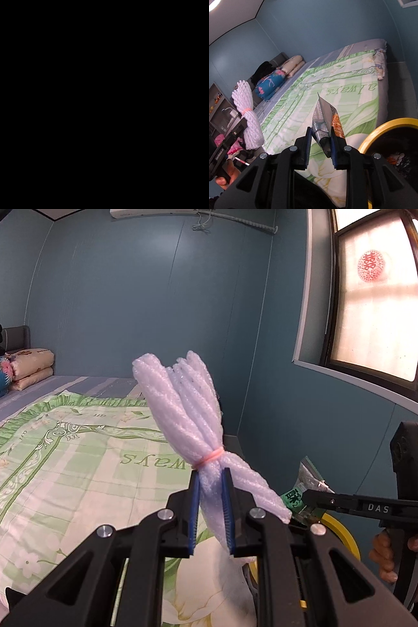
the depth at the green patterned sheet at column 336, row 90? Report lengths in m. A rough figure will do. 0.64
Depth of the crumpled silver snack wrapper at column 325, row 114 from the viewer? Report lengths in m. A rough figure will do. 0.11
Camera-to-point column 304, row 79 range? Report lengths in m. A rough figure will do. 1.24
